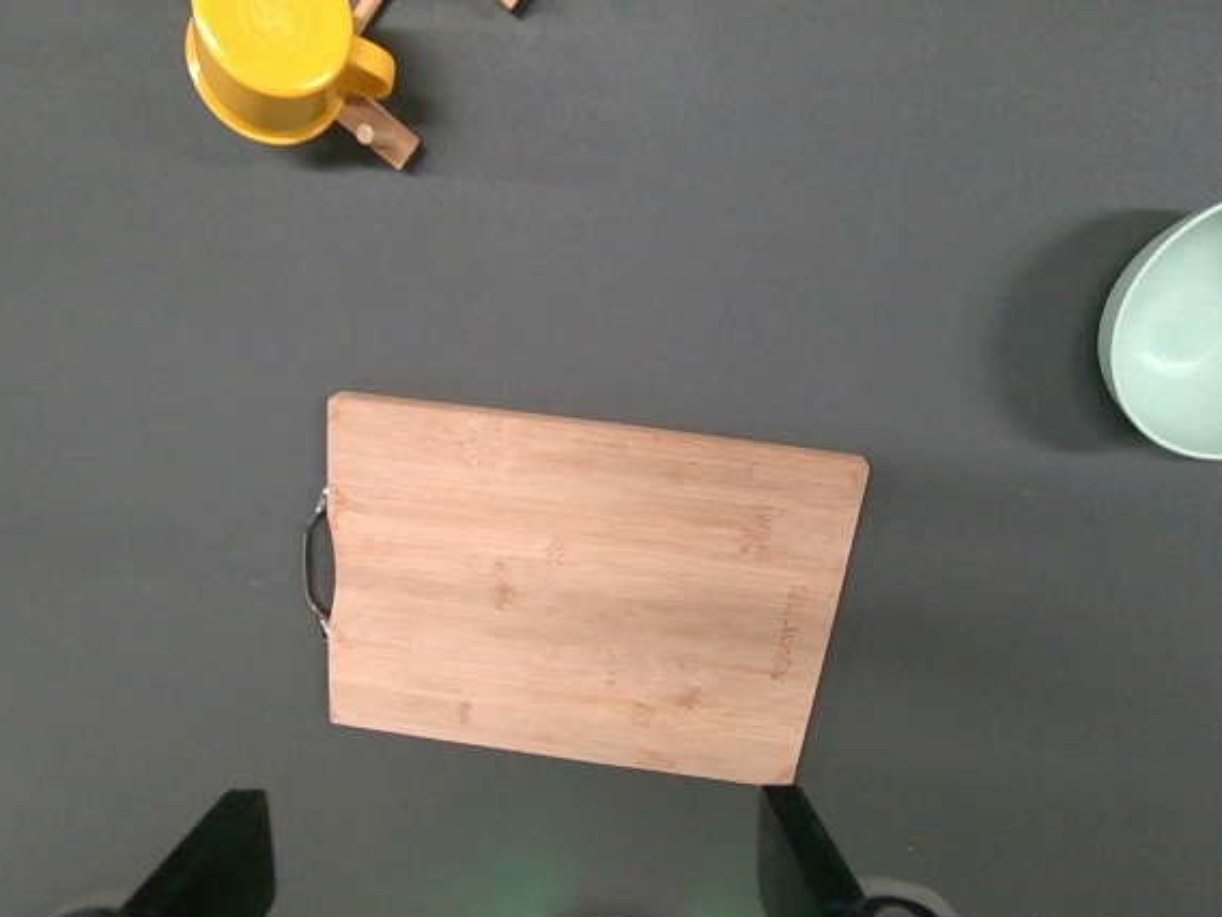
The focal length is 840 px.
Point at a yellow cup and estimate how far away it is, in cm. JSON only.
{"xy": [274, 65], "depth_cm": 36.1}
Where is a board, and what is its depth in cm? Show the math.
Pixel: (603, 593)
Endpoints: (334, 555), (830, 623)
Apparent span = sqrt((830 - 334)**2 + (623 - 555)**2) = 501 px
Actual span ~ 32.6 cm
Distance from the camera = focal length * actual span / apparent span = 840 * 32.6 / 501 = 54.7 cm
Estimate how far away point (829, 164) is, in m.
0.452
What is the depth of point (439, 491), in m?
0.528
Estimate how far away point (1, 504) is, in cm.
56.6
